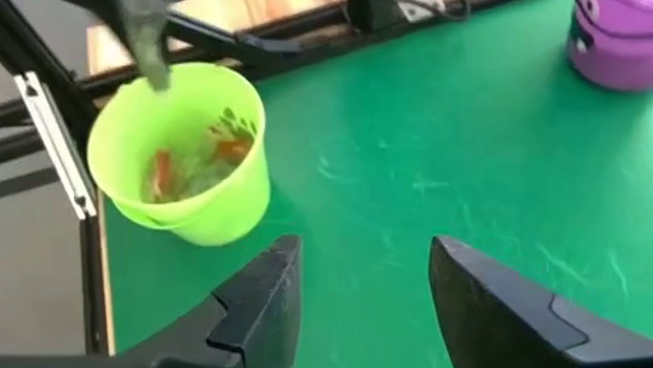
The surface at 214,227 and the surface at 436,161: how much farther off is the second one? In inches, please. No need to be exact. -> Just about 3 in.
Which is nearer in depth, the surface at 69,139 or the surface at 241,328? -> The surface at 241,328, by the look of it.
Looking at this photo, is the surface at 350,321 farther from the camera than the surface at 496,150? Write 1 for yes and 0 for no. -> 0
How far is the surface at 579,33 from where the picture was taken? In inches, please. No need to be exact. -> 18 in, roughly.
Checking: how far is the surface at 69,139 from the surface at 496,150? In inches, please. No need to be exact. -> About 18 in apart.
